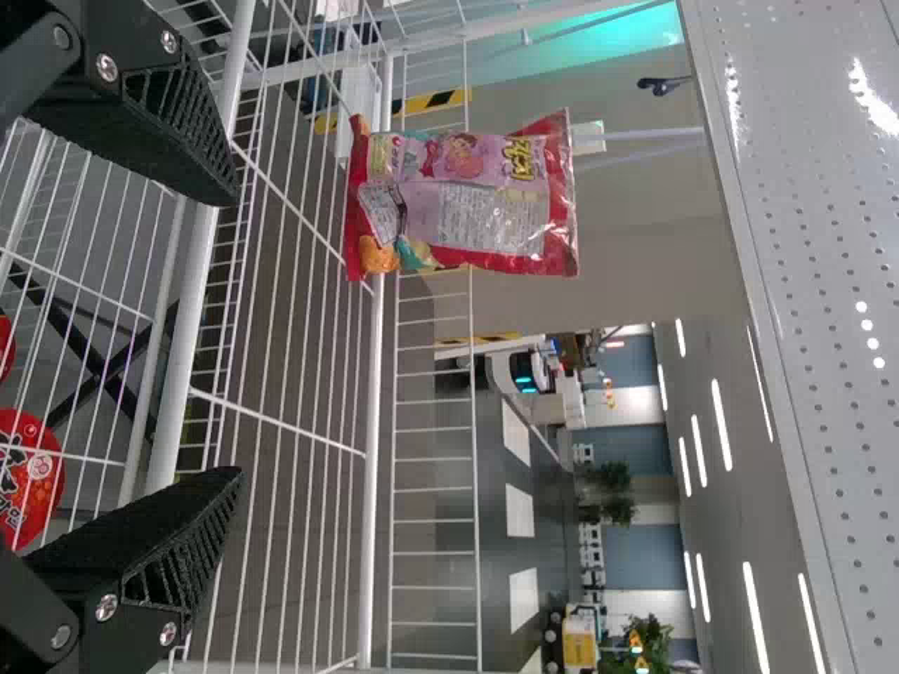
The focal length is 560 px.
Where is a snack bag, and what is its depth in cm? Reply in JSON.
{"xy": [436, 200], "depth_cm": 48.8}
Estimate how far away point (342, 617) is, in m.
0.43
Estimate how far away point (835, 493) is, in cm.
40.7
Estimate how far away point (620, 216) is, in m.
1.64
